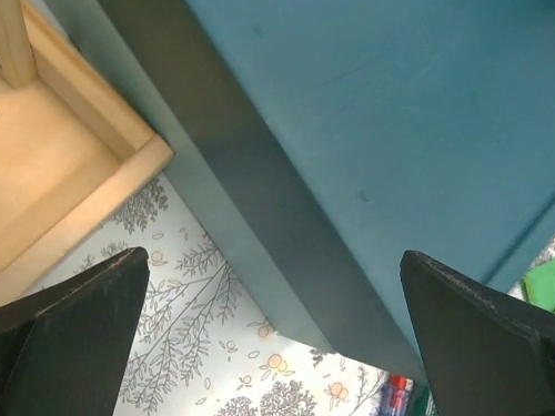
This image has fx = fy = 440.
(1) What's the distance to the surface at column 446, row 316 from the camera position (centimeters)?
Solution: approximately 11.1 centimeters
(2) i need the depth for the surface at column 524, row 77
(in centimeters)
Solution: approximately 23.8 centimeters
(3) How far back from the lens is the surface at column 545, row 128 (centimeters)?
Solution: approximately 24.0 centimeters
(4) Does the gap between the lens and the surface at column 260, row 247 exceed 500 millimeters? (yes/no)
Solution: no
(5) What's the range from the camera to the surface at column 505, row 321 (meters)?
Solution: approximately 0.085 meters
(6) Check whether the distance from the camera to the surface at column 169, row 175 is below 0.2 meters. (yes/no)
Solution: no
